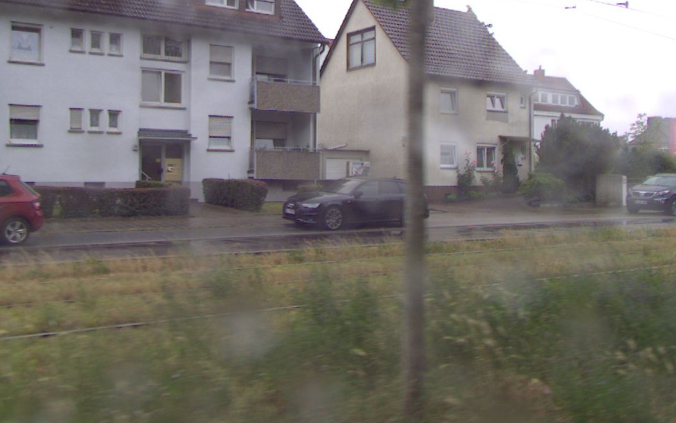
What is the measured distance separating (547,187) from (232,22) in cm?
1575

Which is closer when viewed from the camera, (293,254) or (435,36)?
(293,254)

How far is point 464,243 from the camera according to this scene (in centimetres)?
1372

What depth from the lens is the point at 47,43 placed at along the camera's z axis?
2249cm

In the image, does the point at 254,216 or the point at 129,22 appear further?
the point at 129,22

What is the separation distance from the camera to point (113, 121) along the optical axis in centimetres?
2427

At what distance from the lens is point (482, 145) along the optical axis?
36.7 metres

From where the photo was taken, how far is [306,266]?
9.41 m

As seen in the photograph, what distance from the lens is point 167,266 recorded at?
9647 millimetres

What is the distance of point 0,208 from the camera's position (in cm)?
1354

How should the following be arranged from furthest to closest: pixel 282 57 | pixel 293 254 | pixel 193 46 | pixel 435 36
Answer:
pixel 435 36
pixel 282 57
pixel 193 46
pixel 293 254

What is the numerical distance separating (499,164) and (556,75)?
47.7 meters

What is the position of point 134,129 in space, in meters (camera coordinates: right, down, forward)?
(-7.64, -2.94, 24.69)

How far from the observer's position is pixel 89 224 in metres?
16.5

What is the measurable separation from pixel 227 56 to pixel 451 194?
1346 cm

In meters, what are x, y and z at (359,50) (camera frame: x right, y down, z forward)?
(1.12, -8.43, 36.74)

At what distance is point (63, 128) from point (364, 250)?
49.1ft

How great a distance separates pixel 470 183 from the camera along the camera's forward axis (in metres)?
35.4

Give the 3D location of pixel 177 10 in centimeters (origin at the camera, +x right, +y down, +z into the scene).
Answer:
(-617, -741, 2517)

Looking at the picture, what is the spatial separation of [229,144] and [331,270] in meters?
18.2

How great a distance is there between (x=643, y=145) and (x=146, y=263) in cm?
3278

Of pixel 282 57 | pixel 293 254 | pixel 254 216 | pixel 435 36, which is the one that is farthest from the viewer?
pixel 435 36

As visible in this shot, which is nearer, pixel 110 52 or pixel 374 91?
pixel 110 52
